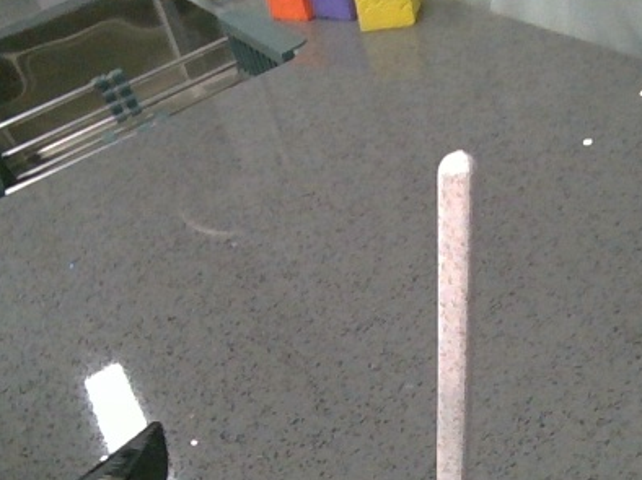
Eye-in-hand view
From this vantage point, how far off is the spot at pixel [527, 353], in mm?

339 mm

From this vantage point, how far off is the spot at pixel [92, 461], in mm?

358 mm

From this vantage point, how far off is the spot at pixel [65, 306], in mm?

476 mm

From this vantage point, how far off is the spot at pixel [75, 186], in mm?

613 mm

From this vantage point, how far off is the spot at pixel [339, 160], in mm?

533 mm

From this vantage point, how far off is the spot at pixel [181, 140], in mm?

628 mm

